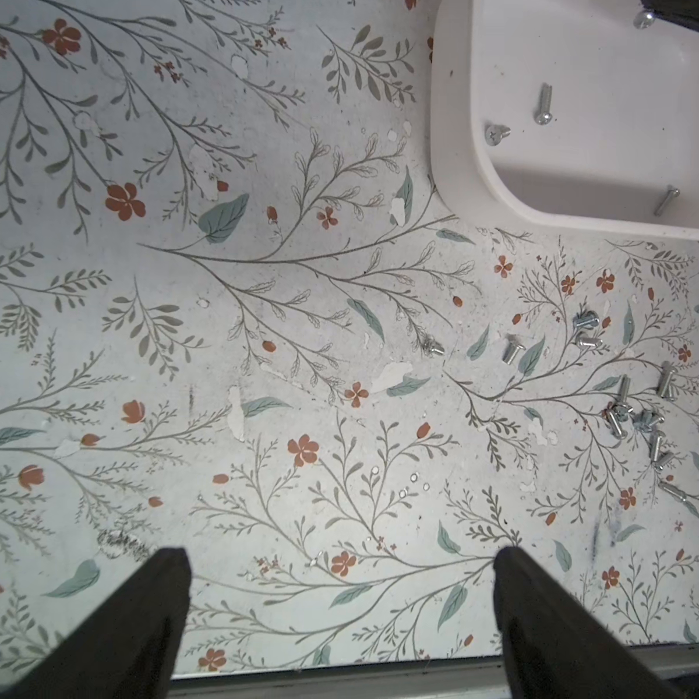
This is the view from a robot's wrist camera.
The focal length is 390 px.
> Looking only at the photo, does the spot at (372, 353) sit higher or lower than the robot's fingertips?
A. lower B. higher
B. higher
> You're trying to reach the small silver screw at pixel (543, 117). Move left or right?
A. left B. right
B. right
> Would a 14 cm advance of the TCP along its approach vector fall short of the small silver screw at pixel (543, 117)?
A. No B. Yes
B. Yes
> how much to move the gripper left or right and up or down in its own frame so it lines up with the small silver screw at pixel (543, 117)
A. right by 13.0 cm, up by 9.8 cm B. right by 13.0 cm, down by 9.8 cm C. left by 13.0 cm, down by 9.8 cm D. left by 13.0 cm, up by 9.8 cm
A. right by 13.0 cm, up by 9.8 cm
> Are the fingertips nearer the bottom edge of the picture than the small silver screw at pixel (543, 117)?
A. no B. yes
B. yes
